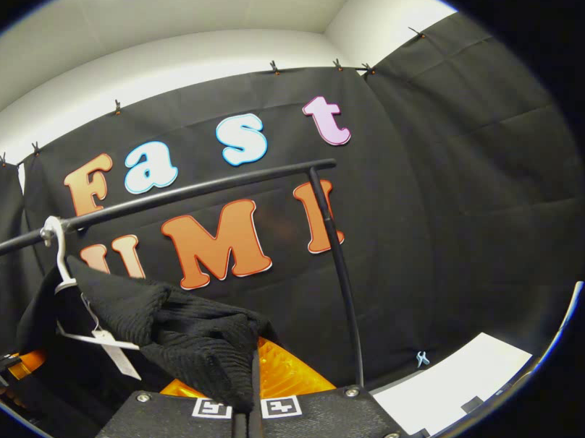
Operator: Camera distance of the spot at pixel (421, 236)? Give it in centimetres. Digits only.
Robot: 114.6
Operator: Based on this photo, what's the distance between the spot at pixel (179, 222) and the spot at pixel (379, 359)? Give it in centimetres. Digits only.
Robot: 133.9
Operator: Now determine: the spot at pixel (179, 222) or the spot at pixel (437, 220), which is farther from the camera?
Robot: spot at pixel (437, 220)
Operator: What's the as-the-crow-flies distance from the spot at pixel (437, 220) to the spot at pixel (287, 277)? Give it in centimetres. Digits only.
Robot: 90.9
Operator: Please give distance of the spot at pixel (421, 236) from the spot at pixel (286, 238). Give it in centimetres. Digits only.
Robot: 77.2
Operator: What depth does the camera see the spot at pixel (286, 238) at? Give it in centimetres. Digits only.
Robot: 95.6
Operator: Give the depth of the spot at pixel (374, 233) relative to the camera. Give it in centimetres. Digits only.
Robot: 106.5
